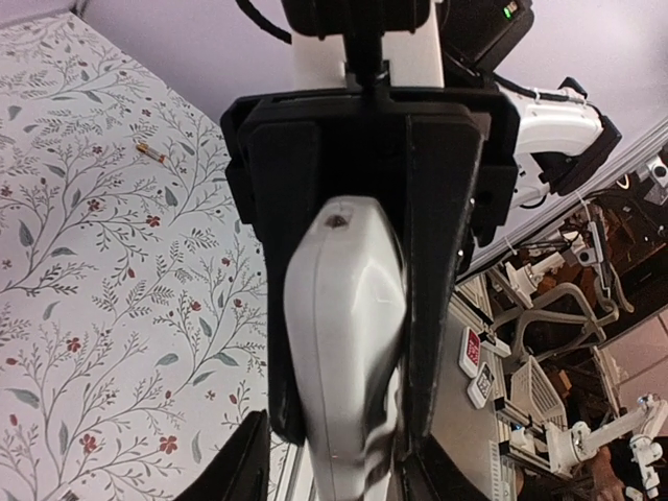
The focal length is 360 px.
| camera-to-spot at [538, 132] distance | 0.25m. |
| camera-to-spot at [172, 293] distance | 0.36m. |
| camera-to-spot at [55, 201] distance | 0.30m. |
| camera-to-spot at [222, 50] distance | 0.55m. |
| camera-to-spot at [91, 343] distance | 0.26m. |
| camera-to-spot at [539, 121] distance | 0.24m. |
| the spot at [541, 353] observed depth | 1.76m. |
